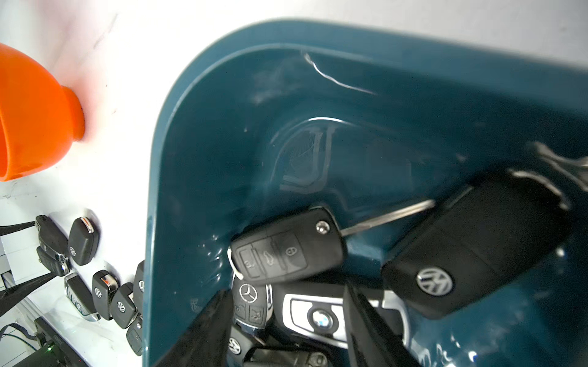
**If the orange bowl near (41, 115) were pushed to the right in the image, would it end up nearer the photo's centre?
a. no
b. yes**
b

**If you cut the photo in half but wanted to keep the black flip car key near (84, 235), which half would you keep, right or left?
a. right
b. left**
b

